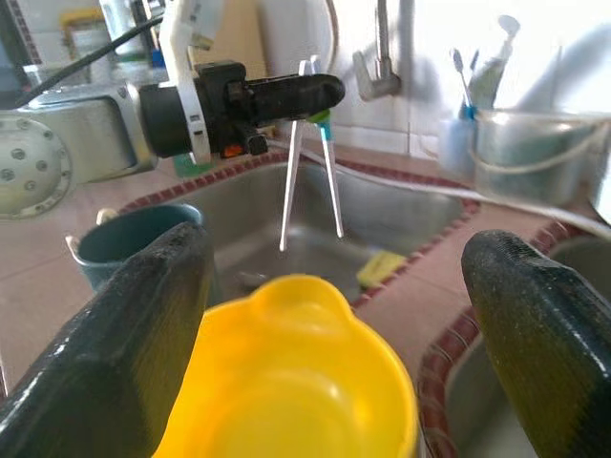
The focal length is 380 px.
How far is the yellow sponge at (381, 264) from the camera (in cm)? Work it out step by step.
True size: about 7.4 cm
Opposite edges: (361, 286), (394, 252)
Apparent size = sqrt((394 - 361)^2 + (286 - 252)^2) = 47 px
Depth = focal length * true size / apparent size = 380 * 7.4 / 47 = 59.8 cm
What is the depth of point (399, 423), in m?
0.15
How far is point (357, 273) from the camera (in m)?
0.61
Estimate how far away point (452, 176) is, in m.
0.50
